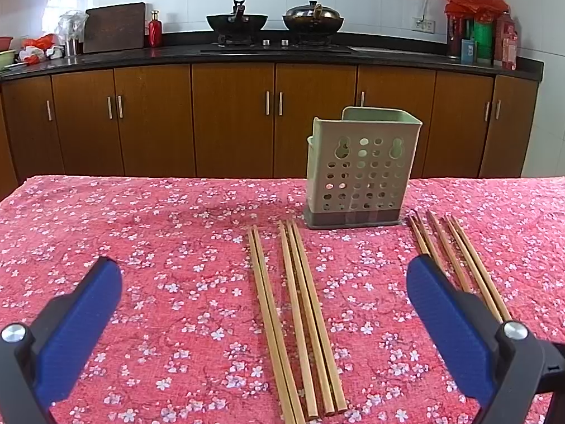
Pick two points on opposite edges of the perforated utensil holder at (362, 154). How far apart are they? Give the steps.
True span ≈ 15.8 cm
Opposite edges: (359, 227), (366, 107)
Apparent span = √((366 − 359)² + (227 − 107)²) = 120 px
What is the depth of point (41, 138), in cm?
161.7
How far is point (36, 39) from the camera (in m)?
1.84
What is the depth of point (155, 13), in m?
1.91
